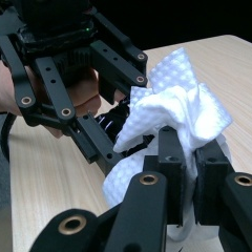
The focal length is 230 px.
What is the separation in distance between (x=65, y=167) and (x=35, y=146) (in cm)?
6.7

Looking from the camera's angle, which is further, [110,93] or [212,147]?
[110,93]

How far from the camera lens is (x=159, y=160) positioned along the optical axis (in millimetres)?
73

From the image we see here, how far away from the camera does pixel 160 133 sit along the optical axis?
0.089 meters

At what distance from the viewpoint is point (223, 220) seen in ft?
0.225

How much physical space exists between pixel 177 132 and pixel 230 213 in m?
0.034

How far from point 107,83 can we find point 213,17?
1.190 meters

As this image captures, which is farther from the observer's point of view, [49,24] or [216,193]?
[49,24]

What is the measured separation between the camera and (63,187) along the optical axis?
0.280m

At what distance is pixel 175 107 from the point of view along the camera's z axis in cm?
8.4

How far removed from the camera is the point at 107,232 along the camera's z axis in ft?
0.203

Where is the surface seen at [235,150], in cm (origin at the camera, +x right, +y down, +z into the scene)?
(14.9, 3.4, 29.1)

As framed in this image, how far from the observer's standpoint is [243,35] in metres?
1.306

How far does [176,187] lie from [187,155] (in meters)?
0.015

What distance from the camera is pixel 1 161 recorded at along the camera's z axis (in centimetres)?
129.4

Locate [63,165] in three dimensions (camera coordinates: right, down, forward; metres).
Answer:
(-0.078, 0.050, 0.307)

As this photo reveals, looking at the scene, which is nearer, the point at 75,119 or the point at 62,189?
the point at 75,119

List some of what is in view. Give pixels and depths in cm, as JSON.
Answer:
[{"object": "wipe", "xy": [174, 119], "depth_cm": 8.5}]
